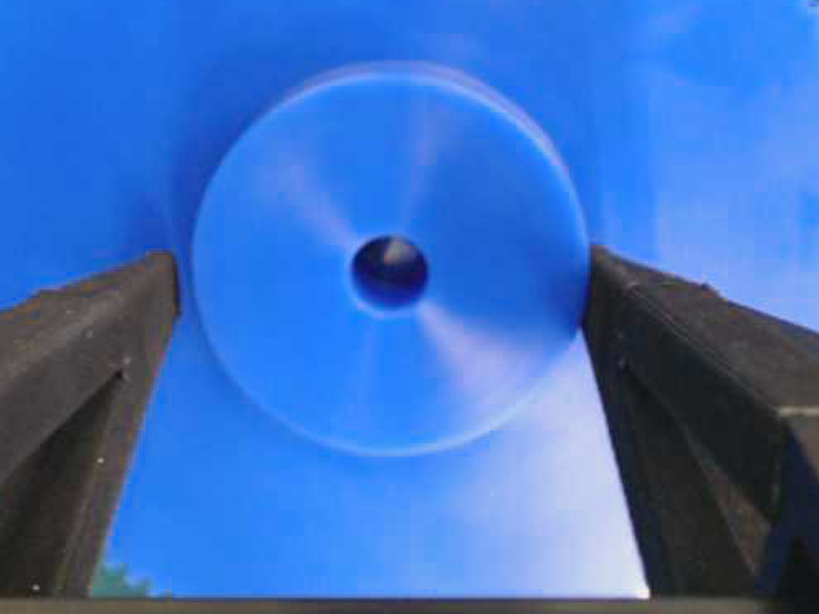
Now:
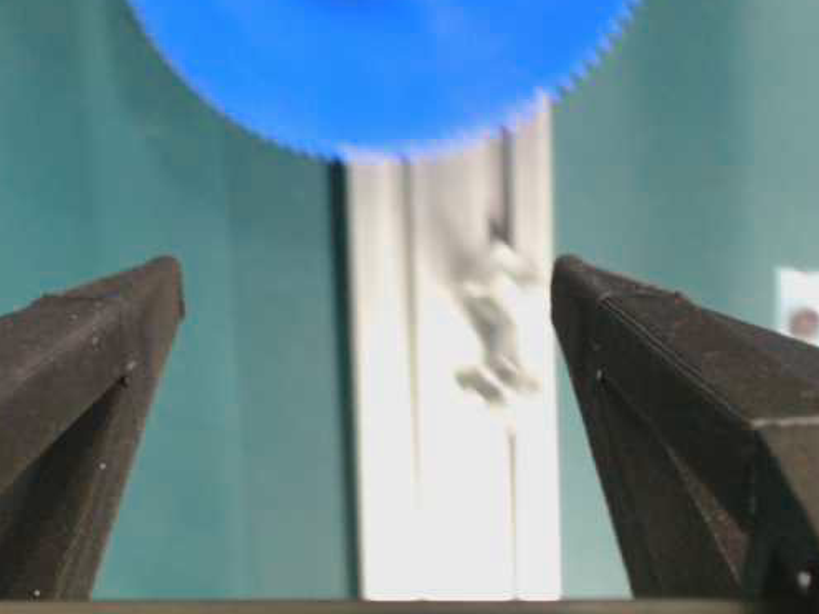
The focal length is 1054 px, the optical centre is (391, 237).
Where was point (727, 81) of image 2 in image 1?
out of view
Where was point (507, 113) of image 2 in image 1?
hidden
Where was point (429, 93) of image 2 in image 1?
hidden
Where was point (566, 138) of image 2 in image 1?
hidden
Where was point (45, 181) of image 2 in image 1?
hidden
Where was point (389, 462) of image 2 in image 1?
out of view
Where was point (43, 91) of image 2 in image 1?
hidden
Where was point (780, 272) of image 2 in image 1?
out of view
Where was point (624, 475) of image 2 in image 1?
on the gripper
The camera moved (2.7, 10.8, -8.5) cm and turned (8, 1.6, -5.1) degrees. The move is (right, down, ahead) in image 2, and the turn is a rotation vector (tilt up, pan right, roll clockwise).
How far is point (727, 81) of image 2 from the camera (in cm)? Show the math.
Same point in image 1: out of view, so can't triangulate
Estimated depth ≈ 32.7 cm
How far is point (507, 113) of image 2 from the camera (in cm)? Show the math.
Same point in image 1: hidden, so can't triangulate
Estimated depth ≈ 29.4 cm
